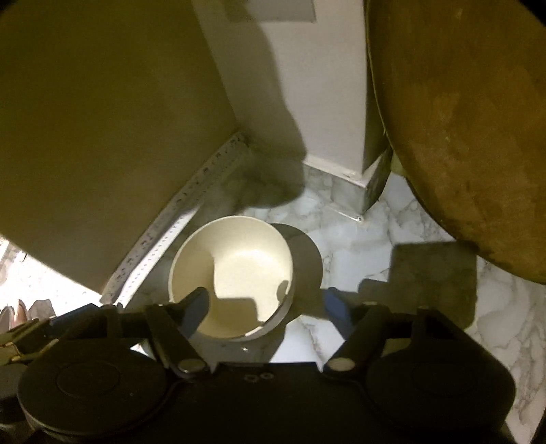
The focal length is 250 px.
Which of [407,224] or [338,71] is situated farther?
[407,224]

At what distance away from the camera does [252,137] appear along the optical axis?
0.288 meters

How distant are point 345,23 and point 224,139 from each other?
7.33 inches

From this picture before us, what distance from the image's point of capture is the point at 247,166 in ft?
0.980

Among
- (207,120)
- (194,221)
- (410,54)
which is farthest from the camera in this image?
(194,221)

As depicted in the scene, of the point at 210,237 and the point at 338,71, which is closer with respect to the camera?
the point at 338,71

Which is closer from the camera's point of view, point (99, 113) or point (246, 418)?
point (246, 418)

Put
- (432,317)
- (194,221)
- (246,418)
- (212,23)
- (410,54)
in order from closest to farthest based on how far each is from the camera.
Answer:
(246,418) → (432,317) → (410,54) → (212,23) → (194,221)

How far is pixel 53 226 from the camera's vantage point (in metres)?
0.148

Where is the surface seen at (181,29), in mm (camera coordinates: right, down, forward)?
(-75, -177, 159)

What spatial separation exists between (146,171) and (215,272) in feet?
0.432

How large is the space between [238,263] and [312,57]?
21.5cm

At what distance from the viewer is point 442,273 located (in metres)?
0.221

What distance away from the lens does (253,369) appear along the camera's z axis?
2.24 inches

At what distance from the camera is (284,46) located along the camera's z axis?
0.161 metres

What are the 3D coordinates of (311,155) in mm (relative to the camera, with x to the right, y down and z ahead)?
(46, -81, 257)

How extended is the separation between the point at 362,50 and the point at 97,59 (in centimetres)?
18.7

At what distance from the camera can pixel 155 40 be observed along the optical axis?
0.487 feet

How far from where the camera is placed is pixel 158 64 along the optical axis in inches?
6.44

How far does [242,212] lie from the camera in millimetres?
316

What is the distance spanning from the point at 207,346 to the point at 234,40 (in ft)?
0.972

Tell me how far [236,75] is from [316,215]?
17.6 cm

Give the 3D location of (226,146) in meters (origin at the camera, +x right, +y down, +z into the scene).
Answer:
(-0.047, -0.098, 0.278)
